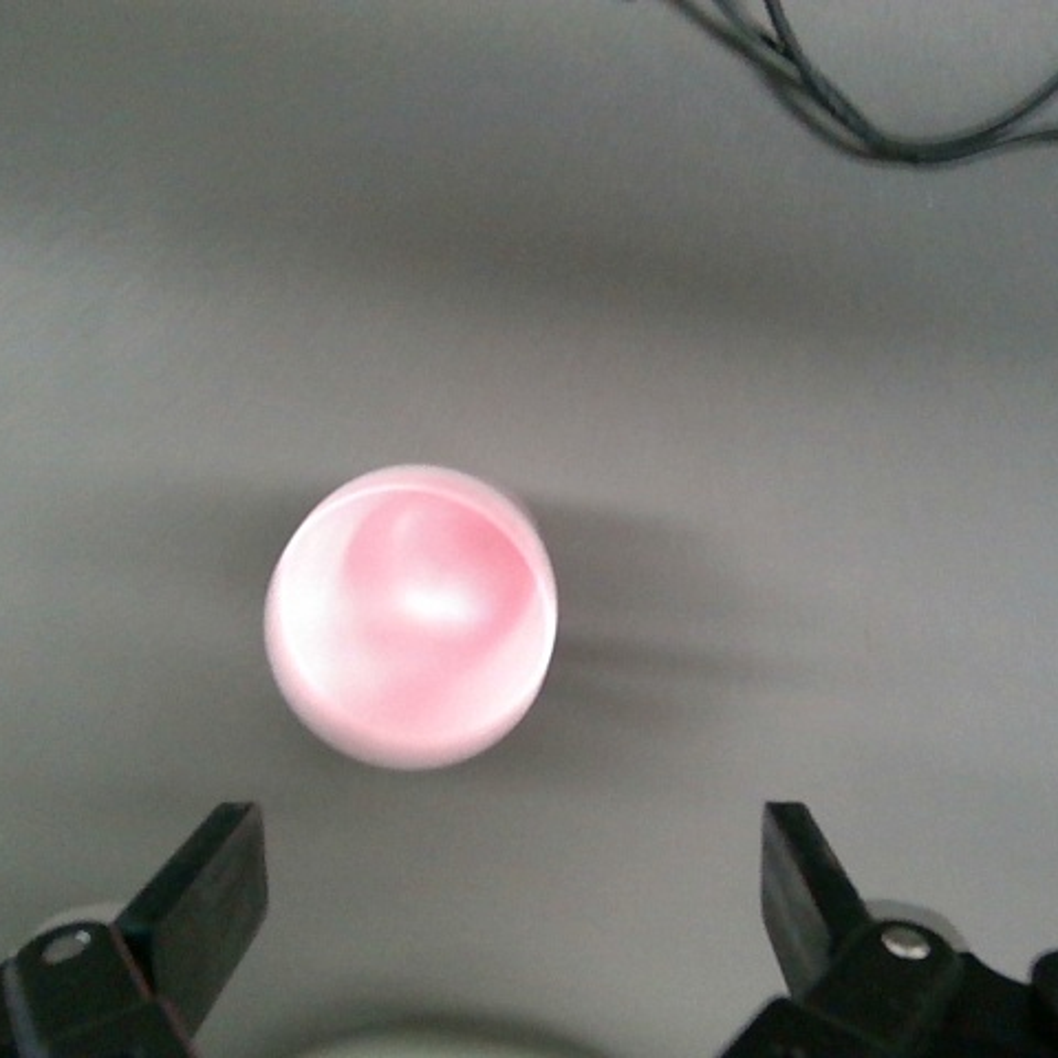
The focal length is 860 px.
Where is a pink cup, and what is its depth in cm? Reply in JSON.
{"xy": [455, 560], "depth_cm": 28.3}
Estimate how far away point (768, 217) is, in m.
0.291
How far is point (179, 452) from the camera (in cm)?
31.1
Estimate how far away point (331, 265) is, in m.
0.300
